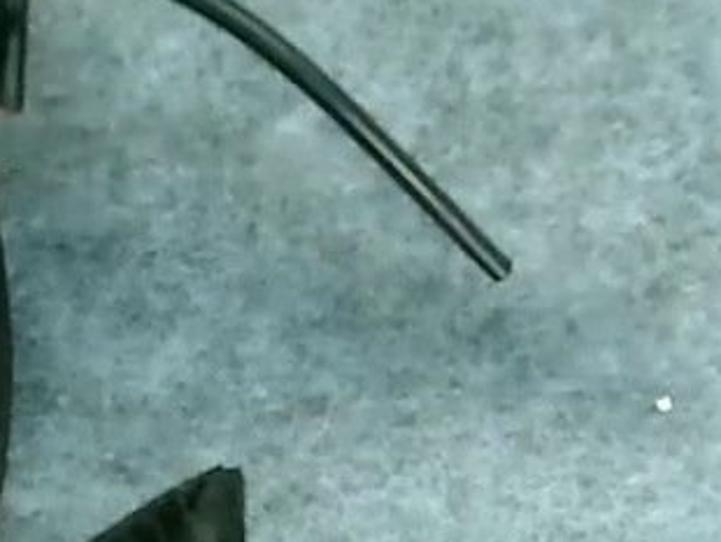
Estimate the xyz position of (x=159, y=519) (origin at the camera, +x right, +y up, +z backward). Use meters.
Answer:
(-0.021, -0.026, -0.110)

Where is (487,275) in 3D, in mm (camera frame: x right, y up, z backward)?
(17, -1, -138)

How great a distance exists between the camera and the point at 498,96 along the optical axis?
0.443 ft

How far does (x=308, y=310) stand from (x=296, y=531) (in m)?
0.030

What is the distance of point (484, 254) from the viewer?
0.451ft

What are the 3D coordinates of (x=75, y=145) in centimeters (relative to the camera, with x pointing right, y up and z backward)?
(-3.6, 1.6, -13.2)

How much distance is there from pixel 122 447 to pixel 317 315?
3.1cm

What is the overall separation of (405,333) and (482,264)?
0.53 inches

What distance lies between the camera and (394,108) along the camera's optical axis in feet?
0.441

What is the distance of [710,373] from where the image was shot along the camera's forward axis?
0.463 feet

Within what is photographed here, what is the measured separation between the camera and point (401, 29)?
5.25 inches

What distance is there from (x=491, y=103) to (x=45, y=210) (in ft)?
0.192

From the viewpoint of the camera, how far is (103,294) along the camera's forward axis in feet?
0.440

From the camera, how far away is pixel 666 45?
0.135 m

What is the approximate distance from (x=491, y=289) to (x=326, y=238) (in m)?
0.023

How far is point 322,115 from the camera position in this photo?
13.4cm

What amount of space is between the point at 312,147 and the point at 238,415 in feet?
0.119

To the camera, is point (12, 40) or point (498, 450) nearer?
point (12, 40)

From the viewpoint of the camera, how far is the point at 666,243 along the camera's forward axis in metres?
0.139
